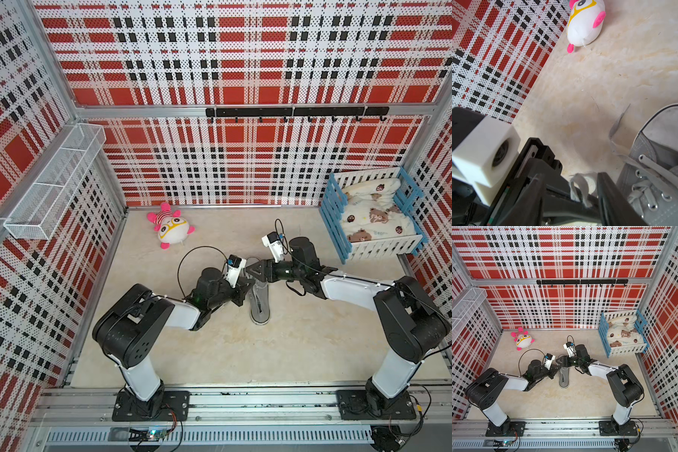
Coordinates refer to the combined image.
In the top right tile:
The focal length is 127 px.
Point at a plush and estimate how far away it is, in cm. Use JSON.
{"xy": [585, 23], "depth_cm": 32.2}
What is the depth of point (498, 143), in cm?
7.7
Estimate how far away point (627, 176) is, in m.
0.154
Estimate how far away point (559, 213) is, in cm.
11.2
